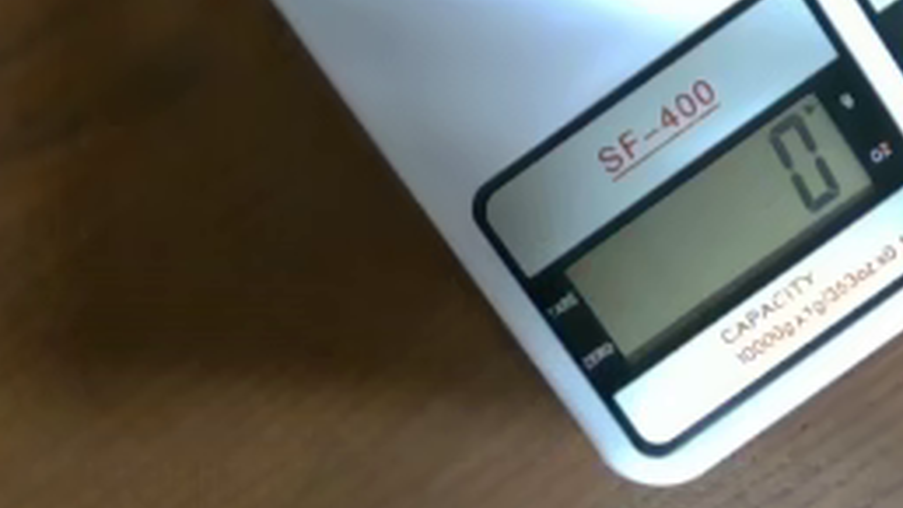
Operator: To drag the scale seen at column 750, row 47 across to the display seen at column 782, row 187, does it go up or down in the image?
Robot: down
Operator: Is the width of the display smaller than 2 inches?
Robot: yes
